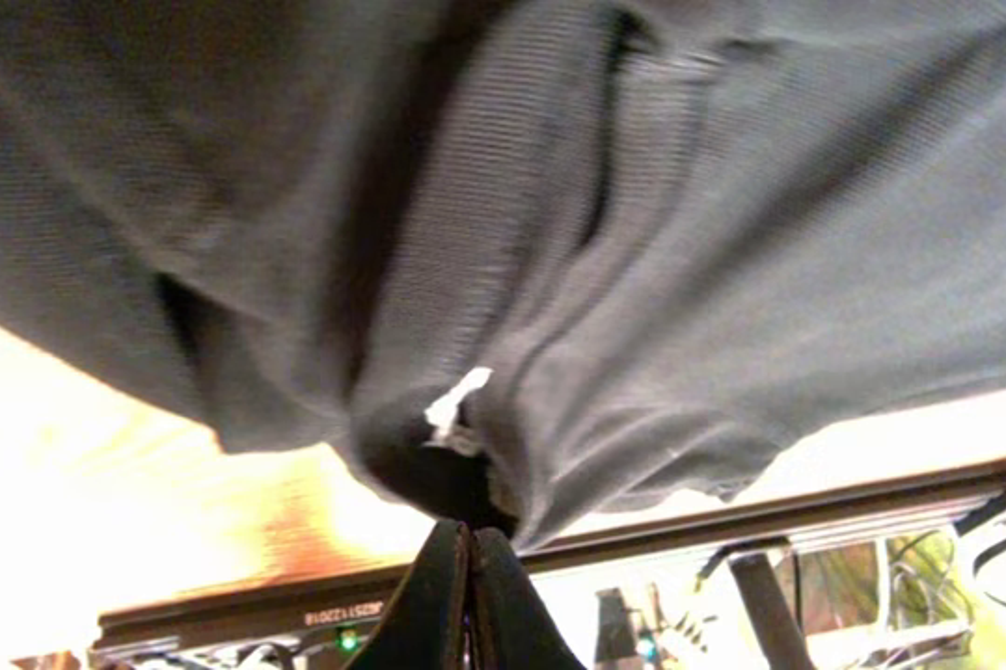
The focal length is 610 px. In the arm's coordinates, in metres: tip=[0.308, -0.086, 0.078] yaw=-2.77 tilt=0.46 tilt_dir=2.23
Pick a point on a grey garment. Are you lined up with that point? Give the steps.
Grey garment: at (489, 146)
Spot straight below the gripper: (421, 199)
Offset right in the picture ≈ 0.013 m
Offset up in the picture ≈ 0.030 m
Picture right, in the arm's axes = (cos(yaw), sin(yaw)) = (cos(-2.77), sin(-2.77)) = (-0.932, -0.363)
Picture up, in the arm's axes = (-sin(yaw), cos(yaw)) = (0.363, -0.932)
Move = offset right · picture right + offset up · picture up = 0.013 · (-0.932, -0.363) + 0.030 · (0.363, -0.932) = (-0.001, -0.033) m
Target = tip + move = (0.308, -0.086) + (-0.001, -0.033) = (0.307, -0.119) m
Distance to move = √((-0.001)² + (-0.033)²) = 0.033 m
Lined up (within 0.02 m)? 0.033 ≥ 0.02, so no
